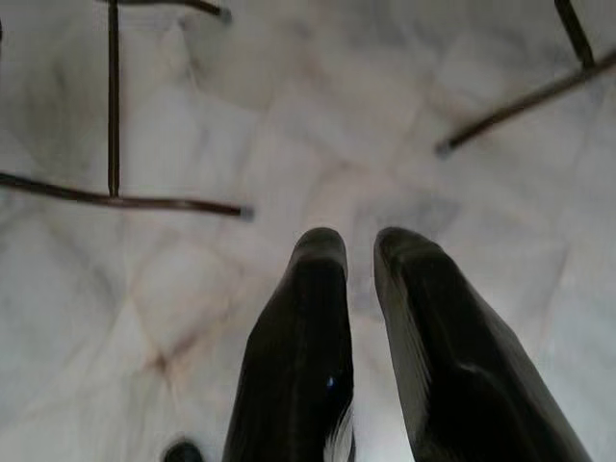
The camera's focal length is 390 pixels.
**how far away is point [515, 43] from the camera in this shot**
The camera is 0.830 metres from point [515, 43].

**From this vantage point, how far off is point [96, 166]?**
0.859 metres or so.

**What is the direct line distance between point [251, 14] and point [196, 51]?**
Close to 0.153 metres.

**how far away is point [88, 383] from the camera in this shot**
It's roughly 0.741 metres from the lens.

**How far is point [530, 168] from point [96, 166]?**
Best guess: 0.904 metres.

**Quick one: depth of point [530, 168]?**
0.750 metres.

